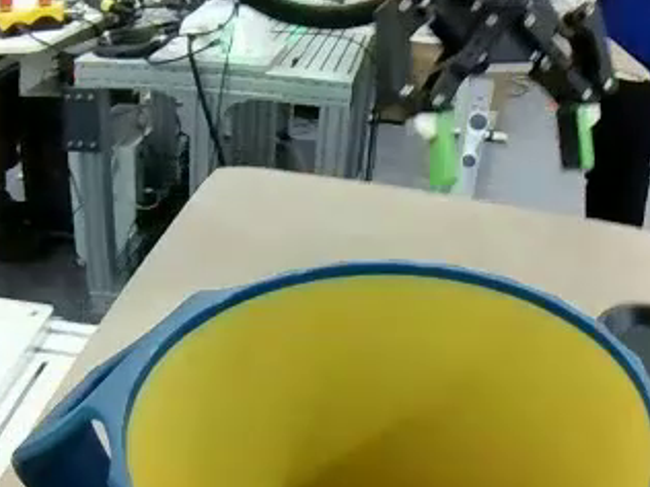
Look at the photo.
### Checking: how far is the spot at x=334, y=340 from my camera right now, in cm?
~13 cm.

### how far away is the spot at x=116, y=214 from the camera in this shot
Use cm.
~187 cm.

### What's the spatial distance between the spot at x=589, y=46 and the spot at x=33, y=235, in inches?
~87 in.

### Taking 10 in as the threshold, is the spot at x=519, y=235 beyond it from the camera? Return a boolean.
True

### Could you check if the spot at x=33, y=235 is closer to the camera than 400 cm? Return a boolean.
True

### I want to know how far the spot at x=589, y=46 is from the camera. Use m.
~0.43 m.

